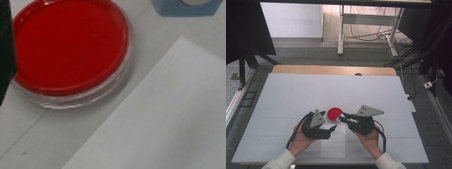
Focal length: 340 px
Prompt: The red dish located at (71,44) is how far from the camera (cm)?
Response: 20.1

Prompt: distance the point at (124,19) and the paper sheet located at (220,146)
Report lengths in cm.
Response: 8.8

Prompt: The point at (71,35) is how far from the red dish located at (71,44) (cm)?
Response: 0.7

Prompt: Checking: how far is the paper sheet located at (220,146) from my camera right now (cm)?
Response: 17.7

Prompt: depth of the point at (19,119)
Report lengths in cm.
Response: 19.5

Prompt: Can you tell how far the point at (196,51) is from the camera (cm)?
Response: 20.7

